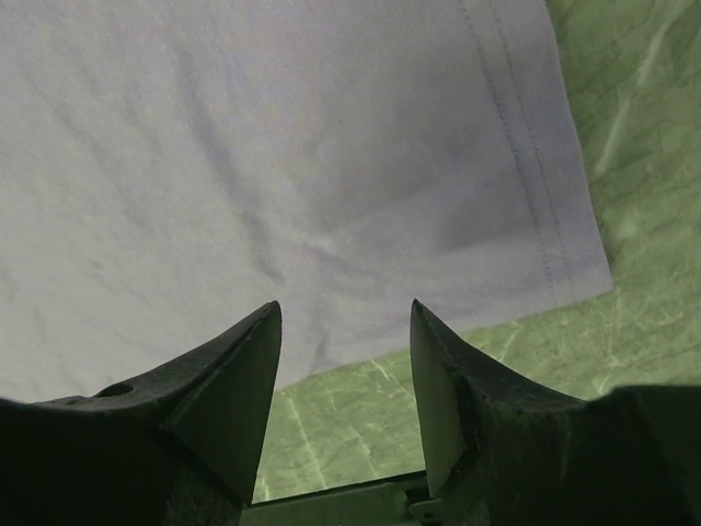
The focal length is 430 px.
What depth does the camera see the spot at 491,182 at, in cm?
Estimated at 15.2 centimetres.

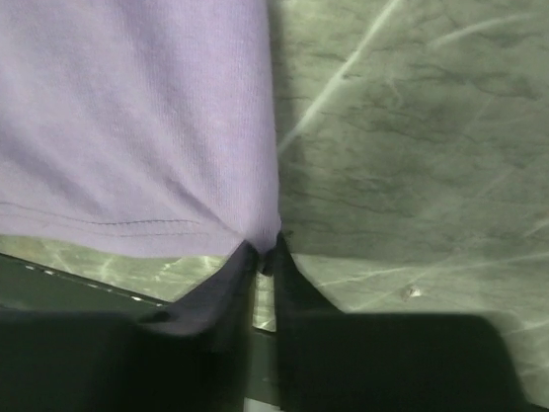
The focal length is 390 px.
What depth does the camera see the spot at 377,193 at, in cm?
Estimated at 12.0 centimetres.

